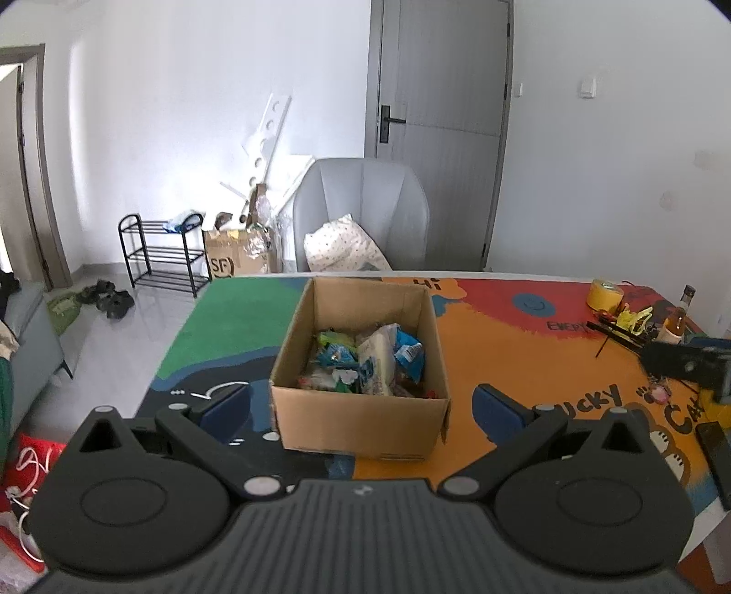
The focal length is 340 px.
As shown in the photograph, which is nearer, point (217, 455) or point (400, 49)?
point (217, 455)

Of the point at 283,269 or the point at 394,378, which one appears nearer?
the point at 394,378

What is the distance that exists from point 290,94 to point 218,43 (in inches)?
23.81

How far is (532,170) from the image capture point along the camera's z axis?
1.521m

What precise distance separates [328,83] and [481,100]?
908 mm

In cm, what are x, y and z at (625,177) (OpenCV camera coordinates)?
(91.4, -44.6, 84.7)

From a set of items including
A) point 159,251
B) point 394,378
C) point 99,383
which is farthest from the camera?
point 159,251

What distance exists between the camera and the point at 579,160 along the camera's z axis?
1.104m

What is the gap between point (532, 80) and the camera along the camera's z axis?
1.356m

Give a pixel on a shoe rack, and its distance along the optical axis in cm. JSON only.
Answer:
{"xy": [160, 256], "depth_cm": 210.6}

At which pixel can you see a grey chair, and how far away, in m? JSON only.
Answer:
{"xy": [361, 215], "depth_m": 1.178}

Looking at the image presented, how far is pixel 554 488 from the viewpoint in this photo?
5.2 cm

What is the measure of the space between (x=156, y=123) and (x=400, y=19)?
5.336 feet

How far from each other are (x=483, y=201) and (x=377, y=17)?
1330 millimetres

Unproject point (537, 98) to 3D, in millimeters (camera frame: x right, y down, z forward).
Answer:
(914, -1078, 1351)

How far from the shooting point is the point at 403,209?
112.7 cm

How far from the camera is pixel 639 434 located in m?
0.065

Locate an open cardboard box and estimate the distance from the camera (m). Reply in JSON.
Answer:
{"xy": [361, 418], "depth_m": 0.275}

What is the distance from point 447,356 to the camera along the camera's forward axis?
464 millimetres

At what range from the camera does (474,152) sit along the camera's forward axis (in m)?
1.848
